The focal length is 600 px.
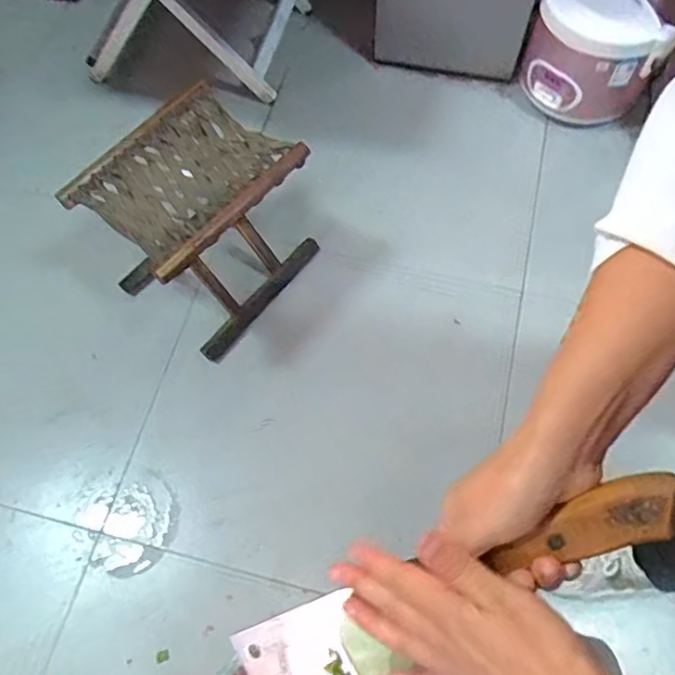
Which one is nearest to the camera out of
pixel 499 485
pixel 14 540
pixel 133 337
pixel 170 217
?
pixel 499 485

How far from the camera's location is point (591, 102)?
1.192 metres

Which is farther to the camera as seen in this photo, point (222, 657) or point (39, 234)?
point (39, 234)

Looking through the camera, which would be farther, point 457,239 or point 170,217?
point 457,239

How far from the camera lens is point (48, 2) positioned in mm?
1343

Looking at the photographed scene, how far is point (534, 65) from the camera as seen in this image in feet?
3.964

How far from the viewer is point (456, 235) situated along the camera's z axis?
1.215 metres

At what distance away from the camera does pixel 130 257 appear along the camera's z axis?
1.104m

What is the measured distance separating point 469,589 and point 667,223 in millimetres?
199

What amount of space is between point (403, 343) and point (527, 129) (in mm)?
563

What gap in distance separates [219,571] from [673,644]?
684 mm

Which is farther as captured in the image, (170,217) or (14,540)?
(14,540)

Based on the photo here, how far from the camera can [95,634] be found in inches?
34.48

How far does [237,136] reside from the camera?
909mm

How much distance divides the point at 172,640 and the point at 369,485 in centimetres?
37.0

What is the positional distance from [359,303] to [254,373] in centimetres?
22.8

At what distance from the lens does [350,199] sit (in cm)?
120.6

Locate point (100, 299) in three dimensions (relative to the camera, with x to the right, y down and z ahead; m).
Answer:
(-0.429, -0.068, 1.094)

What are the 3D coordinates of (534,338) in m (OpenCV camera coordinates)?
(0.354, 0.003, 1.086)

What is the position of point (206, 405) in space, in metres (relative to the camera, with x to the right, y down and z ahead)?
(-0.221, 0.115, 1.018)

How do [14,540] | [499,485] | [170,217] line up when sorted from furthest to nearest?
[14,540]
[170,217]
[499,485]

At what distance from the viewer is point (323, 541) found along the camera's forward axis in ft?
3.122

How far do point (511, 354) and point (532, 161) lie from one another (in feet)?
1.447
